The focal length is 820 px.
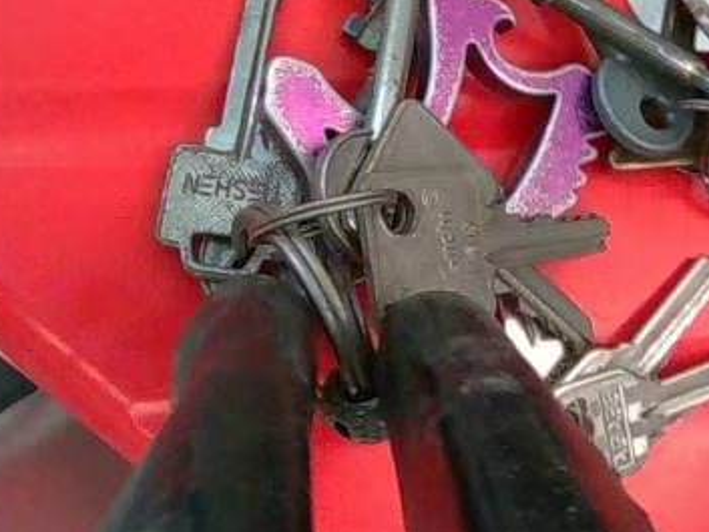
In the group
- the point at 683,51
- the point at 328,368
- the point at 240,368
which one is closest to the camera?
the point at 240,368

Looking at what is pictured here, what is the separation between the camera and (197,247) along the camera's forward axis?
0.121 metres

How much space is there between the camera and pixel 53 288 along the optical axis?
122 millimetres

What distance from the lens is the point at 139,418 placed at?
0.404ft

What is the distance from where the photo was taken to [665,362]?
13.7cm

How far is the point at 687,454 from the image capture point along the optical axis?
0.138 meters

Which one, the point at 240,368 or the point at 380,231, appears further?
the point at 380,231

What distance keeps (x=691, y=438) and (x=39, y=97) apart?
12.0cm

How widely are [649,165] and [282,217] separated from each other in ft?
0.210

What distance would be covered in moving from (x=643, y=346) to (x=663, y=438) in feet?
0.055

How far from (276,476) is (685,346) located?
10.0 cm

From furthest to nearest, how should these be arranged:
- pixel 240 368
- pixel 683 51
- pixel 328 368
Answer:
pixel 683 51, pixel 328 368, pixel 240 368

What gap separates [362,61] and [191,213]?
38mm

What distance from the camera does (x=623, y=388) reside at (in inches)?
5.17

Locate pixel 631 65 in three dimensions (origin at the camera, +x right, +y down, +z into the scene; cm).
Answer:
(4.3, -3.2, 13.1)

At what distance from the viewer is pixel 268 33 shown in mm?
124

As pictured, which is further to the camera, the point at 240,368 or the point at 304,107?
the point at 304,107

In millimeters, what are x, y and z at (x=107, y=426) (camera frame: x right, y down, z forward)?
(-38, 24, 123)

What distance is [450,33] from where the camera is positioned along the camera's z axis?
5.28 inches

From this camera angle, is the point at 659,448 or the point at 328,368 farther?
the point at 659,448

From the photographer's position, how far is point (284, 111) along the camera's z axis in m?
0.125

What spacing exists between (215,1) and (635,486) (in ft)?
0.344

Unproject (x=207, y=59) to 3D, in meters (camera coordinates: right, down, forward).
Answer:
(-0.023, -0.033, 0.127)
